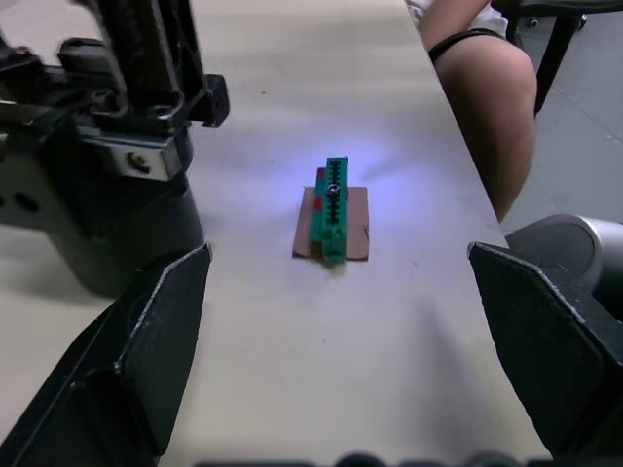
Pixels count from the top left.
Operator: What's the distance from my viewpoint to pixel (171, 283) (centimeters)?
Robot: Around 7.8 centimeters.
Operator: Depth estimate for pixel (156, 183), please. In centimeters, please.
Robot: Around 10.6 centimeters.
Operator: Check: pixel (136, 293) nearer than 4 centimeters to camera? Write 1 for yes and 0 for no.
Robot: 0
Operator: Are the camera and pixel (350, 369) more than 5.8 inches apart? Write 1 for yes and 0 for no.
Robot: 0
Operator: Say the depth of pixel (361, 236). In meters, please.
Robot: Around 0.144 meters.
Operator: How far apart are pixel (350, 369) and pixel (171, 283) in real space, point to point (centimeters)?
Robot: Around 6.0 centimeters.
